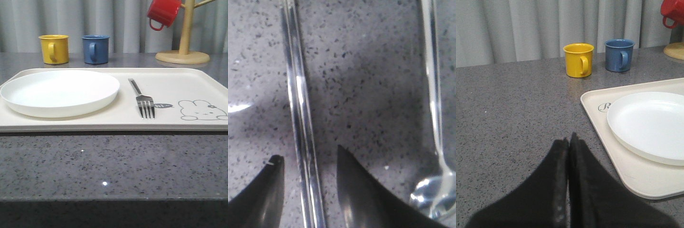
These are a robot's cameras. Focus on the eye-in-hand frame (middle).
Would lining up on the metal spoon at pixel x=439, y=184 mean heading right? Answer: Yes.
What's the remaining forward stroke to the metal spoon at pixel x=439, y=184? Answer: Ignoring sideways offset, the metal spoon at pixel x=439, y=184 is ahead of the fingertips along the gripper's axis by 0.027 m.
